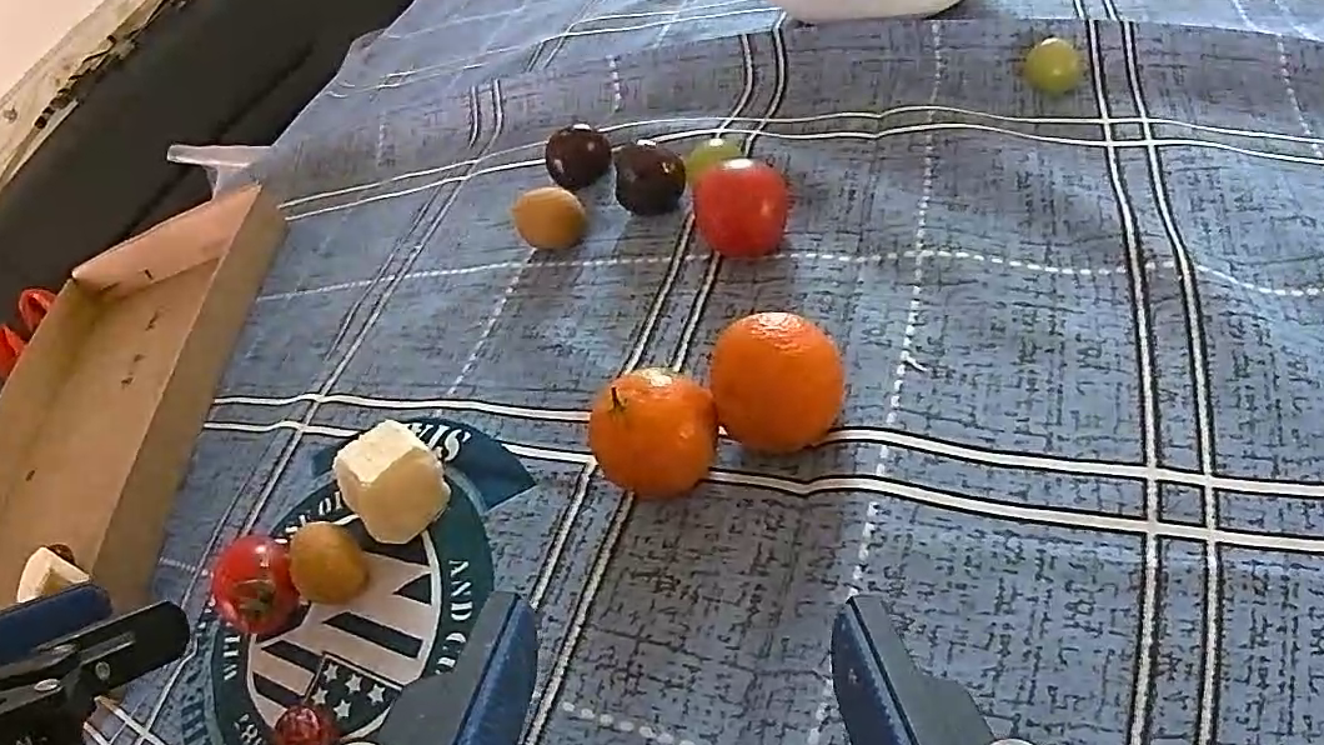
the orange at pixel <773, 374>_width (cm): 3.4
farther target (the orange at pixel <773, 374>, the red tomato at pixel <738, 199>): red tomato
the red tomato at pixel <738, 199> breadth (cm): 3.1
